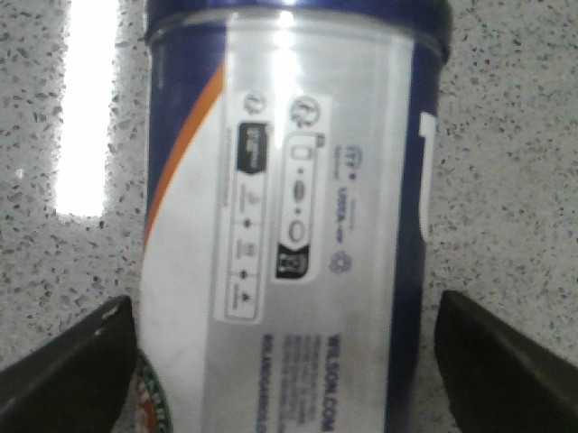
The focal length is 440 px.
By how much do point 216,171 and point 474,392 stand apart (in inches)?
2.75

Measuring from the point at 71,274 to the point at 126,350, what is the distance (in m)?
0.058

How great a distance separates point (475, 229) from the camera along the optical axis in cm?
17.8

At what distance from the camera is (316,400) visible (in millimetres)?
82

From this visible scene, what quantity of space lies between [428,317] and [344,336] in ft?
0.350

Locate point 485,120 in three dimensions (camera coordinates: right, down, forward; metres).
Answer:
(0.078, -0.034, 0.176)

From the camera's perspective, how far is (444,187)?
0.571 feet

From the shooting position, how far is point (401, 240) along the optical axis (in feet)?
0.281

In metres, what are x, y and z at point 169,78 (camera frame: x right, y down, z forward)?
(-0.021, -0.023, 0.080)

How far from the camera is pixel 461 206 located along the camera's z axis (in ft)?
0.578

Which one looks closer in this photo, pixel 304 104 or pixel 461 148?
pixel 304 104

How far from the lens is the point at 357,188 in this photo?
81 mm

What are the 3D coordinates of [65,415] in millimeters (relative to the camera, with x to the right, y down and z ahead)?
(-38, 36, 77)

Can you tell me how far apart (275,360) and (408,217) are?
0.037 metres

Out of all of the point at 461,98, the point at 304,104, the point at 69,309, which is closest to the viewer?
the point at 304,104

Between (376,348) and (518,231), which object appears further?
(518,231)

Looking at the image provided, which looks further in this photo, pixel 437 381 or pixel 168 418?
pixel 437 381

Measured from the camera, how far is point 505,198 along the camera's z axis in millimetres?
180

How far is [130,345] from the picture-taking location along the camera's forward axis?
0.103 m

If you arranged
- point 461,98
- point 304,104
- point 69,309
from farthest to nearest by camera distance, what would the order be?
1. point 461,98
2. point 69,309
3. point 304,104

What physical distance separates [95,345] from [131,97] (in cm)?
8.7

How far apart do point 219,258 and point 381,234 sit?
0.030m

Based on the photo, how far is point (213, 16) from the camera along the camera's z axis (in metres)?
0.075
